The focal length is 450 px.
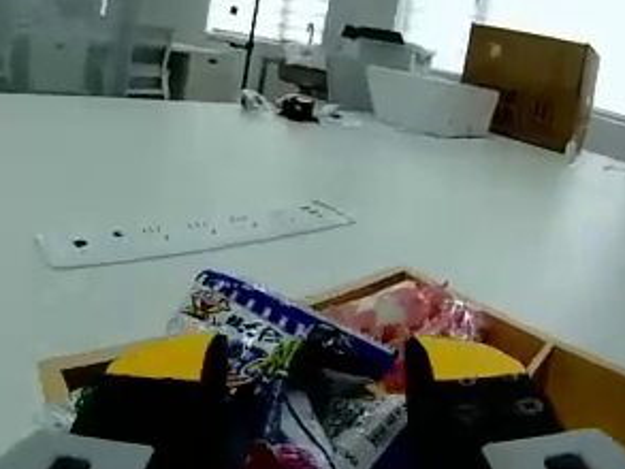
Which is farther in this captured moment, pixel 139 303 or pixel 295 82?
pixel 295 82

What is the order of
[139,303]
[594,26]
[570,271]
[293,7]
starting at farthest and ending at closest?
[293,7] → [594,26] → [570,271] → [139,303]

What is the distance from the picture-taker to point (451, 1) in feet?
7.92

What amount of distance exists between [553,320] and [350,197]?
10.91 inches

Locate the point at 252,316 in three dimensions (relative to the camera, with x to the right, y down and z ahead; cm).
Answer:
(-2.1, 3.0, 15.7)

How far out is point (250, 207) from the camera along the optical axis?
0.43 m

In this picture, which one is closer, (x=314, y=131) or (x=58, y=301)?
(x=58, y=301)

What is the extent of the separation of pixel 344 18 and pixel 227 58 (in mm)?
1000

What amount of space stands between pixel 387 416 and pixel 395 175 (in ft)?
1.80

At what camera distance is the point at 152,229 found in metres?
0.34

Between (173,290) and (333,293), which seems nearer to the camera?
(333,293)

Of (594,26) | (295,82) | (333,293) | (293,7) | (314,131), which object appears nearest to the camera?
(333,293)

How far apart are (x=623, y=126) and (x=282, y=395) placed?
241.1 cm

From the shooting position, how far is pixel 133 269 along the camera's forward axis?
0.28 metres

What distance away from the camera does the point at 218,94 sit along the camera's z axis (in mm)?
3305

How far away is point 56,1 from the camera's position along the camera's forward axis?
2.920ft

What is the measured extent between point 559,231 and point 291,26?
341.7cm

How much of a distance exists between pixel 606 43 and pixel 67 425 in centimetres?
255.1

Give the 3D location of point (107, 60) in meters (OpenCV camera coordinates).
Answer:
(-0.528, -0.421, 0.995)

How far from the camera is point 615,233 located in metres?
0.56

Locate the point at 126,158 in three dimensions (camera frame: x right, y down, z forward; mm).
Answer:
(-215, -81, 484)

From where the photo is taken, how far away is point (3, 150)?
40.7 centimetres

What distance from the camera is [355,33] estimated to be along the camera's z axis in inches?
94.02
